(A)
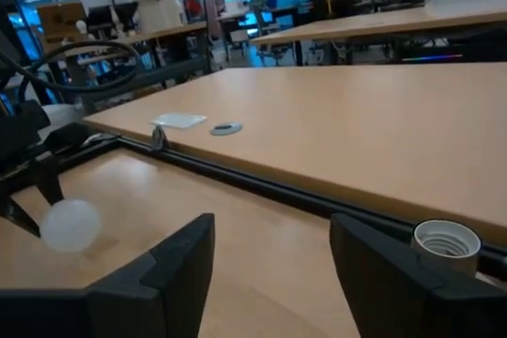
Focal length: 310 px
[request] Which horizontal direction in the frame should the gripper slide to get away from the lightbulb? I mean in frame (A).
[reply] right
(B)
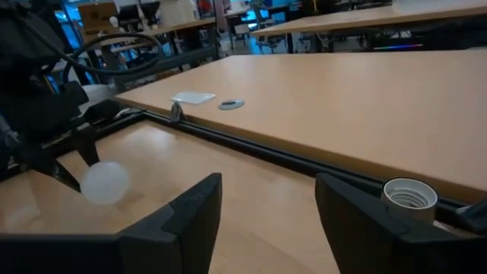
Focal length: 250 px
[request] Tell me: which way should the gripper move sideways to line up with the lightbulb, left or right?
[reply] left
